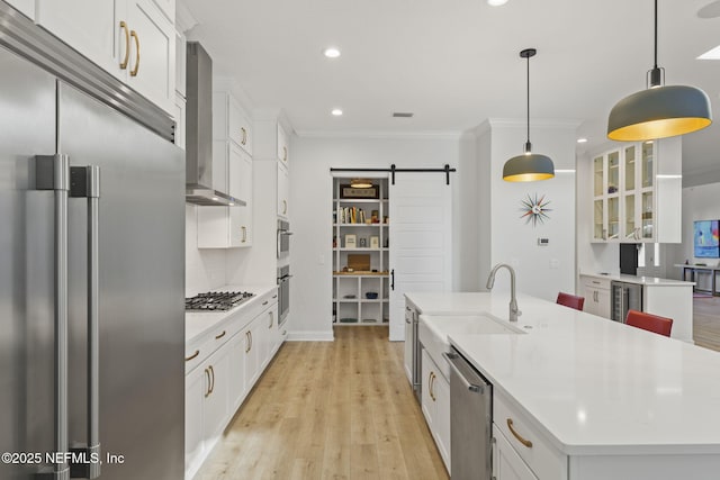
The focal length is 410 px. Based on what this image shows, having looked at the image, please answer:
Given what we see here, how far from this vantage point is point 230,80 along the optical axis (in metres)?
3.71

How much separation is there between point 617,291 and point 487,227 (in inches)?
73.4

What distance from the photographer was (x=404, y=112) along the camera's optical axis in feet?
15.6

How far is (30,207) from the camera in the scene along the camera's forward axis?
30.9 inches

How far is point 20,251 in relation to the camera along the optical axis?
764 mm

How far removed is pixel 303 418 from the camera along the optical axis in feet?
10.2

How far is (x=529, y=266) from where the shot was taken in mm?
5148

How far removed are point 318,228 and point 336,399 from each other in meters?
2.61

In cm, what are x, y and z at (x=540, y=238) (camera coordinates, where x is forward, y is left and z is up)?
(515, -226, 1)

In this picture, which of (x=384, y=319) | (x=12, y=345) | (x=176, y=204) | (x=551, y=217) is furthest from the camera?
(x=384, y=319)

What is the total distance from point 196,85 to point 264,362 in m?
2.52

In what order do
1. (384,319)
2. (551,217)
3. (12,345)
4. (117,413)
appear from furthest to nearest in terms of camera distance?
(384,319) > (551,217) > (117,413) > (12,345)

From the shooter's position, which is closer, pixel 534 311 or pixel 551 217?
pixel 534 311

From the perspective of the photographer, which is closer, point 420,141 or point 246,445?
point 246,445

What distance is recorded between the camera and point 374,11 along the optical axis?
8.65 feet

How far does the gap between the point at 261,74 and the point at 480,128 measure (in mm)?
2964

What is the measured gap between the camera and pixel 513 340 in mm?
2033

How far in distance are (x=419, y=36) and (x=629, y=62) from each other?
1865 mm

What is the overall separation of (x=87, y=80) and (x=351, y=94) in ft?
10.8

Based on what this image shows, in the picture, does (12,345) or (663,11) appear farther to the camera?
(663,11)

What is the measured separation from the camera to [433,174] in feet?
18.4

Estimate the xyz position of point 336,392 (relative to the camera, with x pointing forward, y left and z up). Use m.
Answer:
(3.64, 0.20, -1.36)

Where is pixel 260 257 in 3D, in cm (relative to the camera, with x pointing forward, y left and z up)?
(456, 110, -20)
